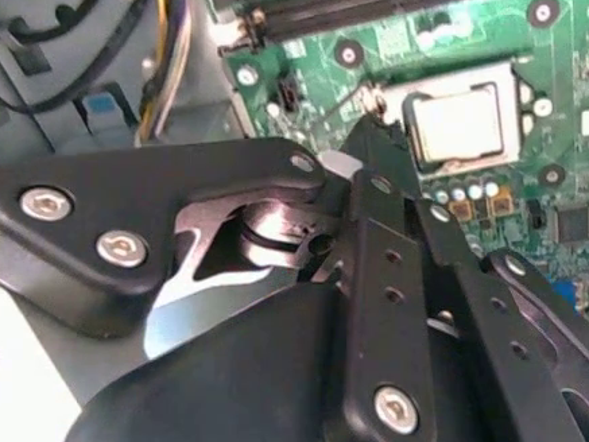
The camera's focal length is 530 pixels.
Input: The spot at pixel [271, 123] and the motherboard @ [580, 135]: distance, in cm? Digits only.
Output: 13.4
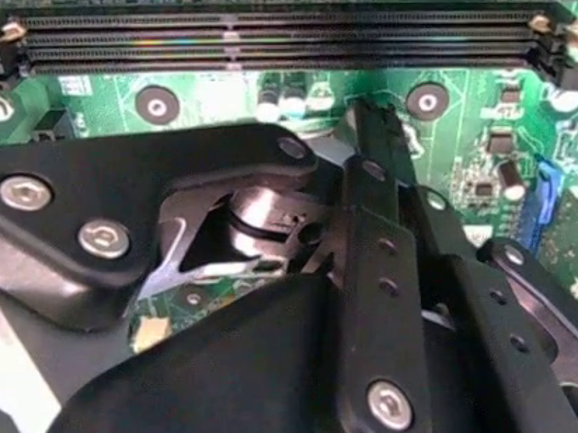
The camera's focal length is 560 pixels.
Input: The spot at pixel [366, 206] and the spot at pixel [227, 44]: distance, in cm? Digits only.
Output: 6.2
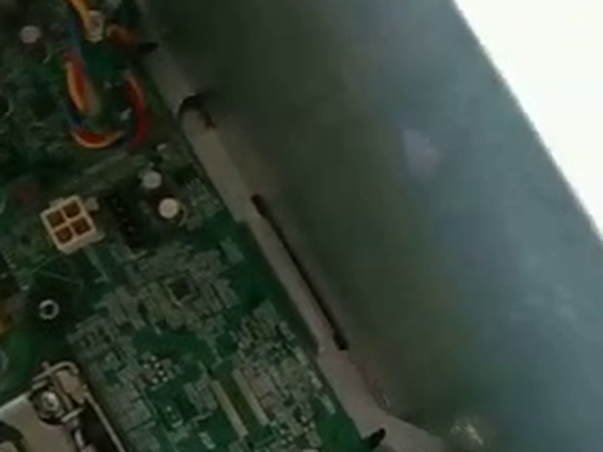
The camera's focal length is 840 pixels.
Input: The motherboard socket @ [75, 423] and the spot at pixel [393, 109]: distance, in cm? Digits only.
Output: 13.2
